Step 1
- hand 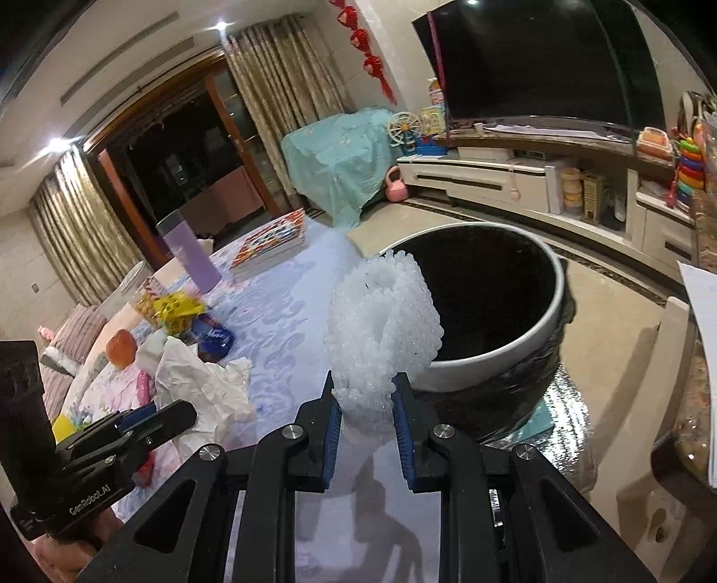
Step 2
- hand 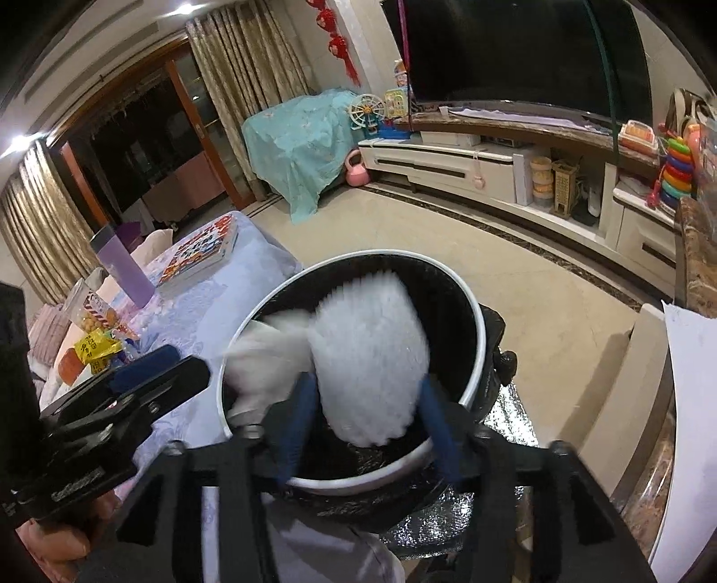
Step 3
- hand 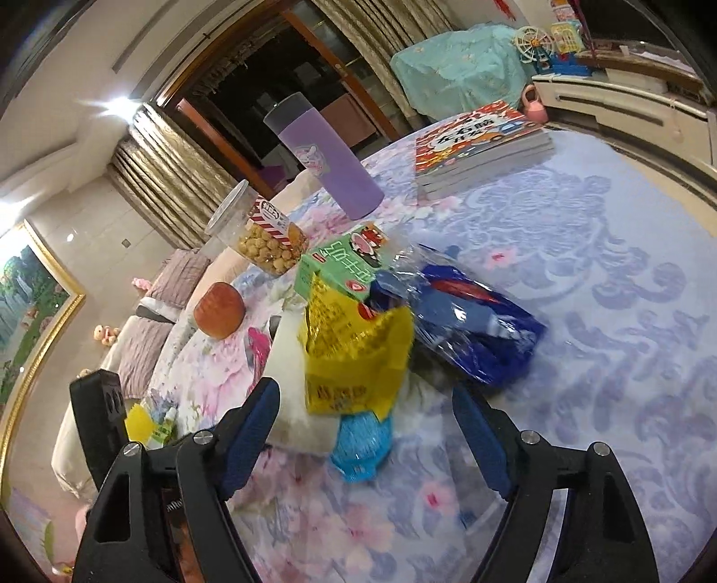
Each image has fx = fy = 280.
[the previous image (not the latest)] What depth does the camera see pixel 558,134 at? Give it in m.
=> Looks like 0.60 meters.
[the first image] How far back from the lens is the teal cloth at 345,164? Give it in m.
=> Around 1.72 meters.
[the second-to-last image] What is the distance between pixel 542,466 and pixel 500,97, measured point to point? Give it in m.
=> Somewhere around 1.30 meters.
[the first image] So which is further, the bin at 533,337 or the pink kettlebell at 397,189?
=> The pink kettlebell, by depth.
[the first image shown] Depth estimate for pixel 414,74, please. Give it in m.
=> I'd say 1.43 meters.
